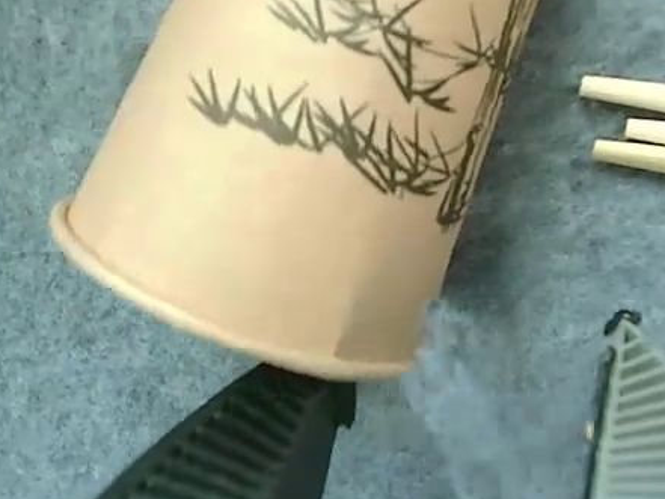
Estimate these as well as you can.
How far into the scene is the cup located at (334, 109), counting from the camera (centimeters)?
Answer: 10.0 centimeters
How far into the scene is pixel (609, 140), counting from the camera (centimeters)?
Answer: 13.4 centimeters
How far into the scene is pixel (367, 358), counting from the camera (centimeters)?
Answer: 11.1 centimeters
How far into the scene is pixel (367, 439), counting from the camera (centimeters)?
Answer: 17.3 centimeters
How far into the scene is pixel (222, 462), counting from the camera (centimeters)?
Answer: 9.5 centimeters
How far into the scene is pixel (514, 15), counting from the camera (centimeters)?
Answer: 10.7 centimeters
